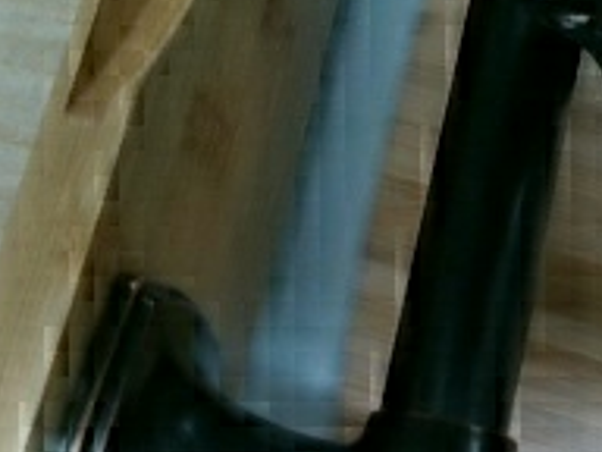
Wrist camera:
### Determine whether the spot at (371, 149) is located at a distance greater than 60 centimetres from the camera.
(A) Yes (B) No
B

### How much distance lies between the spot at (569, 164) and the spot at (446, 4), point to point?
(A) 5.2 centimetres (B) 3.6 centimetres
A

### So how far away from us is the spot at (346, 255) in this picture?
(A) 44.5 centimetres (B) 22.9 centimetres (C) 11.8 centimetres (D) 86.3 centimetres
B

### So how far away from us is the spot at (346, 199) in this picture?
(A) 4.3 centimetres (B) 7.6 centimetres (C) 23.3 centimetres (D) 13.3 centimetres
C

### Please report the distance between the lens and the spot at (569, 164).
(A) 48.1 centimetres (B) 22.4 centimetres
B

### Quick one: depth of the spot at (343, 218)?
(A) 47.1 centimetres (B) 23.2 centimetres (C) 11.4 centimetres
B

### Estimate how far the spot at (346, 255) lies from the spot at (346, 199) in the physical scene.
1.4 centimetres

